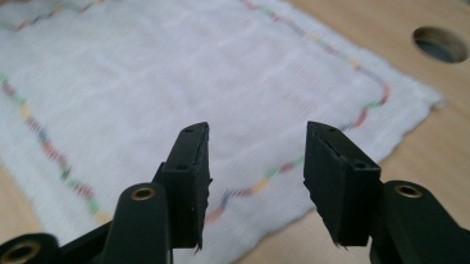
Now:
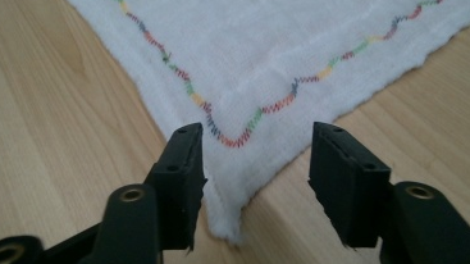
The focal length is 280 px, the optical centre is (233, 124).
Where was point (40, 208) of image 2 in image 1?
out of view
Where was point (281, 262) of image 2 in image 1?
out of view
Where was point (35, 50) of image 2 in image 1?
out of view
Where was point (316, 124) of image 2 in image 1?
on the gripper
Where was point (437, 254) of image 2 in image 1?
on the gripper
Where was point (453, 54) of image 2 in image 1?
hidden
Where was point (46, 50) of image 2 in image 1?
out of view
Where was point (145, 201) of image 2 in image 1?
on the gripper
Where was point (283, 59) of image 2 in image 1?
hidden
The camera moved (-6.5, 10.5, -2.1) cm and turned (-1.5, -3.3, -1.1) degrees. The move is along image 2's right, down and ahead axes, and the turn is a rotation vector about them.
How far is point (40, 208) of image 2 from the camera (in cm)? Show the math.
Match in image 1: out of view, so can't triangulate
Depth by eye ≈ 12.9 cm
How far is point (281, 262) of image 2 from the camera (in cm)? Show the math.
Match in image 1: out of view, so can't triangulate
Depth by eye ≈ 12.0 cm
